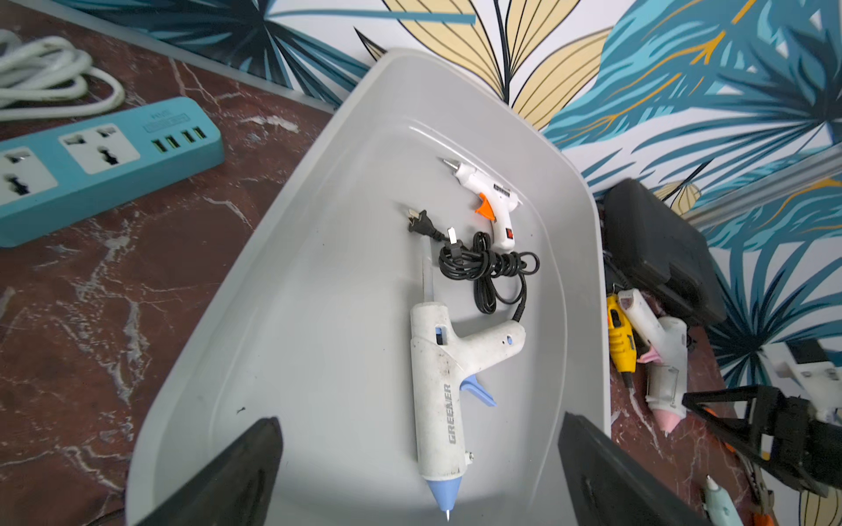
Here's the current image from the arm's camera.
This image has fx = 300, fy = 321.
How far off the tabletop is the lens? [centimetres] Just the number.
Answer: 28.7
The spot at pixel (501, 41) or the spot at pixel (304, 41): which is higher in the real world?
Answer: spot at pixel (501, 41)
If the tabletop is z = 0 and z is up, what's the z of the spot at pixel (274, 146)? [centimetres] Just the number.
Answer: 0.0
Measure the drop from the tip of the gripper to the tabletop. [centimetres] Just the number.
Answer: 19.1
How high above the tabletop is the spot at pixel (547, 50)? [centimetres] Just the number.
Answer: 15.1
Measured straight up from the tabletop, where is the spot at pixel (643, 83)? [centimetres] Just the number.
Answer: 17.7
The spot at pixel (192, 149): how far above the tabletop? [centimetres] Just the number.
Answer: 2.9
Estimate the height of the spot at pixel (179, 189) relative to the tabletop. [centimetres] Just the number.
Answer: 0.0
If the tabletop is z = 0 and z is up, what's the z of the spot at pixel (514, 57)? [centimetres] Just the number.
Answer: 12.9
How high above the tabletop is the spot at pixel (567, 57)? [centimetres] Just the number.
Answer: 15.6
